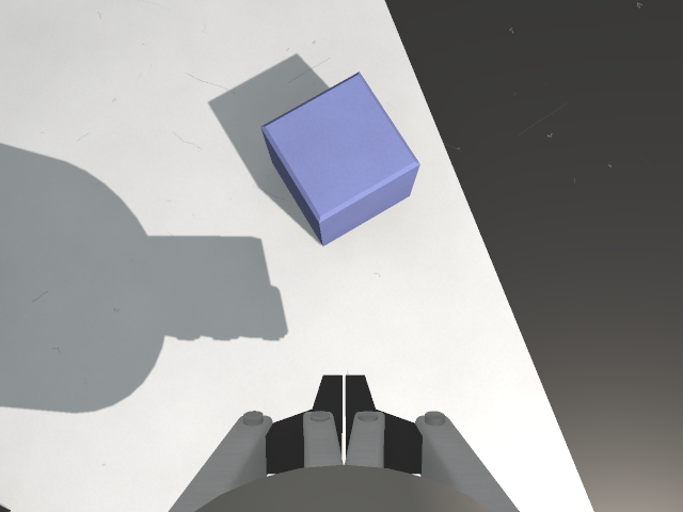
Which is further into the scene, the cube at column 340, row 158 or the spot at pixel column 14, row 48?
spot at pixel column 14, row 48
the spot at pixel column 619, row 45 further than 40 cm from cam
No.
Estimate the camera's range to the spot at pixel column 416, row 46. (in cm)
24.4
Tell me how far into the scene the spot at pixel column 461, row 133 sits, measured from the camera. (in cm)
23.7
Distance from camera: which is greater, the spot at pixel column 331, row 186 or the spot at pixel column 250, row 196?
spot at pixel column 250, row 196
